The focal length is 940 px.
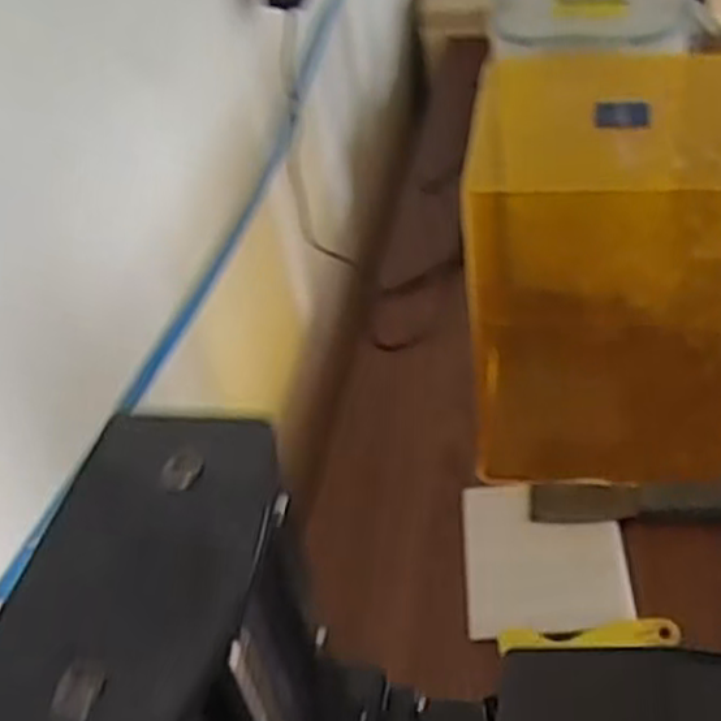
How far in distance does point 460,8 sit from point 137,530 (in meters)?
1.417

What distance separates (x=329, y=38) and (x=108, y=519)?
3.253 feet

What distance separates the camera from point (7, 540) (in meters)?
0.482

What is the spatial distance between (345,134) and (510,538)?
61.9 cm

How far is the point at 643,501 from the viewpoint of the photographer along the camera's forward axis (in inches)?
28.36

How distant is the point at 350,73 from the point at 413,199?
22.2 centimetres

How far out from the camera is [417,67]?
1.322m

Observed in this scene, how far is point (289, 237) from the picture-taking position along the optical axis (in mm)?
881

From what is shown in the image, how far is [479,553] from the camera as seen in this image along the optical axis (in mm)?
726

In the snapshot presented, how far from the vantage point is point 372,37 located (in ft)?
4.044

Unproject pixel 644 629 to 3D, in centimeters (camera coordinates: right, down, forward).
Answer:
(20.1, 19.0, 65.2)

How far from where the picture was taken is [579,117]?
0.667m

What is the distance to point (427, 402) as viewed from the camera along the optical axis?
0.857 meters

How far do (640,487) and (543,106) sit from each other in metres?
0.306

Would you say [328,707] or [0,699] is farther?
[328,707]

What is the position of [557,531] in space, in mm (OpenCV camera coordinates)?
(158, 137, 740)

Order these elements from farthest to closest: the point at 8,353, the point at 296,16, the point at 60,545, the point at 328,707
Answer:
the point at 296,16
the point at 8,353
the point at 328,707
the point at 60,545

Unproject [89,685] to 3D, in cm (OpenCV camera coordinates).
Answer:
(-5.0, 6.0, 18.4)

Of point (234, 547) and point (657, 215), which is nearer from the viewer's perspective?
point (234, 547)

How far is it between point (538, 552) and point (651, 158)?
31.8 cm

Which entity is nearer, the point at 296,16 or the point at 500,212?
the point at 500,212

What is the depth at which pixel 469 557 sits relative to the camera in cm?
72.4

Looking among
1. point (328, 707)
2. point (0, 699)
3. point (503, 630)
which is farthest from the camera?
point (503, 630)
